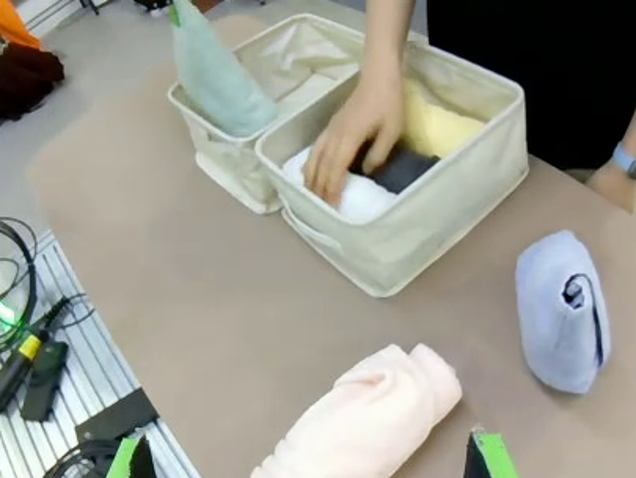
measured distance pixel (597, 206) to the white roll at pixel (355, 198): 31.4 centimetres
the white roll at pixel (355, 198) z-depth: 66.2 centimetres
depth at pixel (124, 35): 340.9 centimetres
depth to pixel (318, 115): 74.3 centimetres
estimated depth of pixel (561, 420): 52.6 centimetres
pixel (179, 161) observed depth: 94.1 centimetres
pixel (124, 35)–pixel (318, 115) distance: 316.6 centimetres
